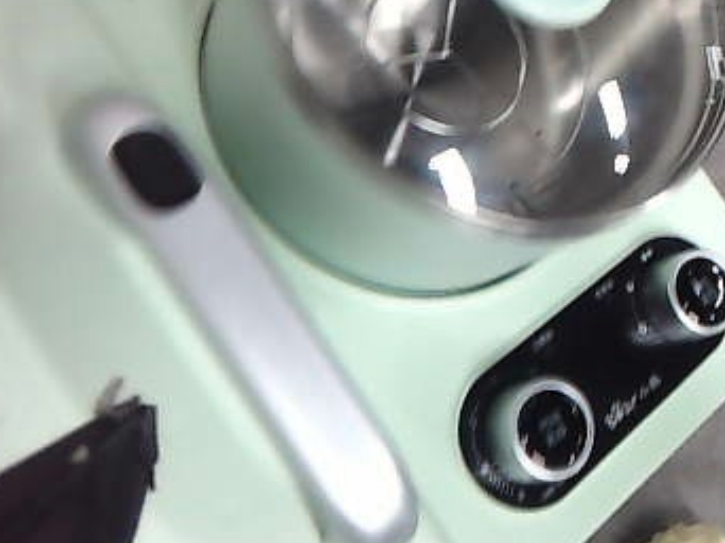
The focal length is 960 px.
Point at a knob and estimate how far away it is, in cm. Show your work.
Position in the image: (543, 425)
Endpoints: (488, 430), (592, 430)
Apparent size = 592 - 488 = 104 px
Actual size ≈ 3.5 cm
Distance from the camera = focal length * actual size / apparent size = 960 * 3.5 / 104 = 32.3 cm
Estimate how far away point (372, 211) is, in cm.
26.6
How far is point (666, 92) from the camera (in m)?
0.308
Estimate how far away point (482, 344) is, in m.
0.340
